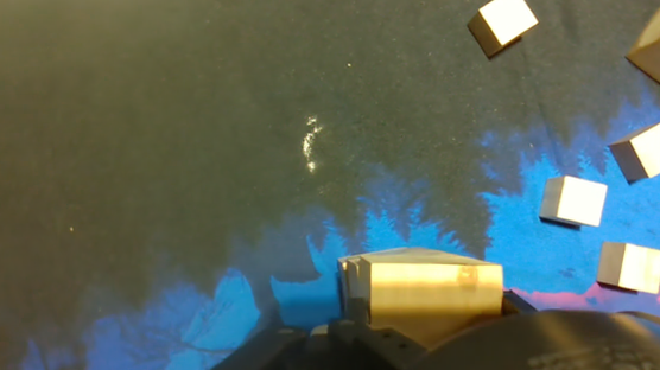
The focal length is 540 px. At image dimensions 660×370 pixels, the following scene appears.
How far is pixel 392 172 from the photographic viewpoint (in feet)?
1.283

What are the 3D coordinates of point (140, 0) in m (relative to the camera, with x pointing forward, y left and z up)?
(0.390, 0.136, 0.133)

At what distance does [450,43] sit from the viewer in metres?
0.398

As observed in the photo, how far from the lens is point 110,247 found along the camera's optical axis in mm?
378

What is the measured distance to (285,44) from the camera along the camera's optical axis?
0.393m

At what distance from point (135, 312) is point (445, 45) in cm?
29.3

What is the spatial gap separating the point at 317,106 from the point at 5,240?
0.771ft

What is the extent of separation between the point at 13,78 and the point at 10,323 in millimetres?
169

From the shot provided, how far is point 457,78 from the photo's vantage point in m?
0.397

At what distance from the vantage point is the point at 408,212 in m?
0.390

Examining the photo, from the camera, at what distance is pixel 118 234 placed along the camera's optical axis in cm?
37.9

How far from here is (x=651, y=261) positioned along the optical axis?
14.52 inches

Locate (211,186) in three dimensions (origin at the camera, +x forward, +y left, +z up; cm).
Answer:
(38.4, 8.4, -0.1)

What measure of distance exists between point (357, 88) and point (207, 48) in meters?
0.113

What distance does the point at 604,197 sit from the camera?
39.8cm

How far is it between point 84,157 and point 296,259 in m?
0.165

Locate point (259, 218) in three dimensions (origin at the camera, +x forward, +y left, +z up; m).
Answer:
(0.384, 0.050, -0.024)

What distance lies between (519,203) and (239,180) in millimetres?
206
